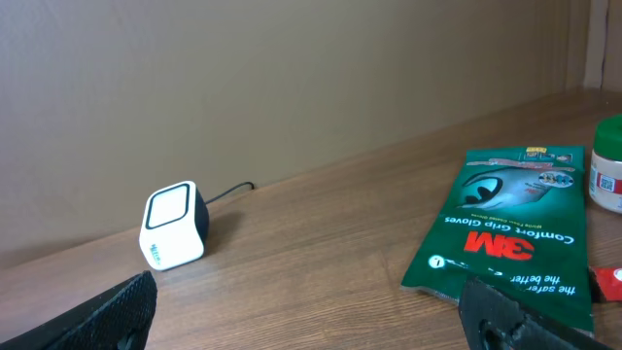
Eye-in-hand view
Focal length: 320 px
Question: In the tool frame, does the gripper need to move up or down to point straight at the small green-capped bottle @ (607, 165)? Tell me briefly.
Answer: It's down.

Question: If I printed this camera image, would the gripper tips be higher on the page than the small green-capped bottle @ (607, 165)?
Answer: No.

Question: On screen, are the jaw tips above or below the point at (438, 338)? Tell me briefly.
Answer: The jaw tips appear above the point at (438, 338) in the image.

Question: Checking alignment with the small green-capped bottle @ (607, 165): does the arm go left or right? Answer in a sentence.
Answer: Compared with the jaws, the small green-capped bottle @ (607, 165) is off to the right.

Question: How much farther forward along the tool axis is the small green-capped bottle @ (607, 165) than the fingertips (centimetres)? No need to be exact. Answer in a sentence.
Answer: Depth-wise, along the approach, the small green-capped bottle @ (607, 165) lies in front of the fingers by 21 centimetres.

